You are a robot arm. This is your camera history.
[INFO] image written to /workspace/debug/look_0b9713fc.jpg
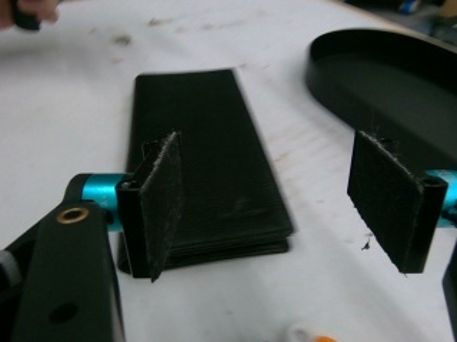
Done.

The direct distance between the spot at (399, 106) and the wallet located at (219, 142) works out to 7.3 inches.
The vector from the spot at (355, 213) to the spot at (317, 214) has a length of 1.0 inches.
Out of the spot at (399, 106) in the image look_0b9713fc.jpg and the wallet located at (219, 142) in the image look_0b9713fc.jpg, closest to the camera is the wallet located at (219, 142) in the image look_0b9713fc.jpg.
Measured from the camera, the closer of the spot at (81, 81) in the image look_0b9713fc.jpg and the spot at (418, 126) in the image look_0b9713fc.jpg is the spot at (418, 126) in the image look_0b9713fc.jpg.
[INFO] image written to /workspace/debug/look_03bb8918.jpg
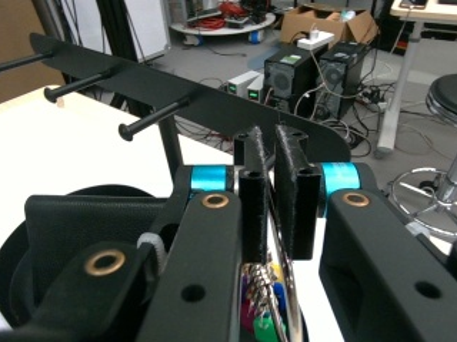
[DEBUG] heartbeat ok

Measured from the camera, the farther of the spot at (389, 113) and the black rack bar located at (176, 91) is the spot at (389, 113).
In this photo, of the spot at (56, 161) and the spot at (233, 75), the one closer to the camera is the spot at (56, 161).
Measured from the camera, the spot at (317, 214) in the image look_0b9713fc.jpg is 7.6 inches away.
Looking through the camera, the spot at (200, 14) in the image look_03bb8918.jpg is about 106.5 inches away.
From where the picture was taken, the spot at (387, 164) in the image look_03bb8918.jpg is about 55.5 inches away.
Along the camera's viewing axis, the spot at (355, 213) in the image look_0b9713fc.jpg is 7.7 inches out.
